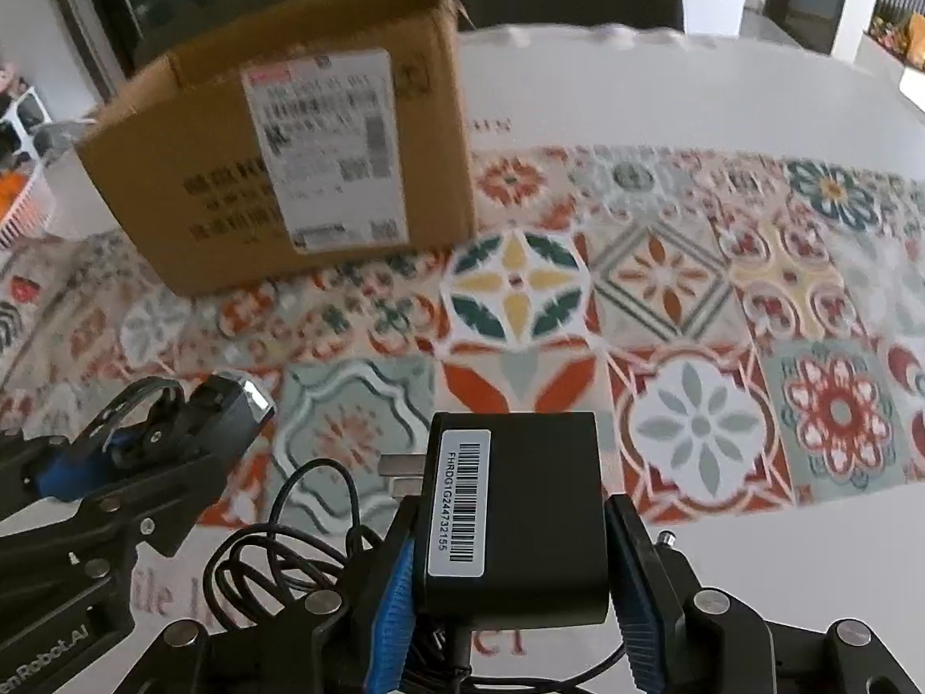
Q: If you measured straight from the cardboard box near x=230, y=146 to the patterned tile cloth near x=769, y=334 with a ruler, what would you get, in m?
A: Around 0.325m.
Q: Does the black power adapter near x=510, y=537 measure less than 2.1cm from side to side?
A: No
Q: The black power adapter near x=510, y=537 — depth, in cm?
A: Approximately 10.1cm.
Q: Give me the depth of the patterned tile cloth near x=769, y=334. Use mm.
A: Its depth is about 268mm.
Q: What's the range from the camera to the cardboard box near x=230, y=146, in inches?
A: The camera is 8.3in from the cardboard box near x=230, y=146.
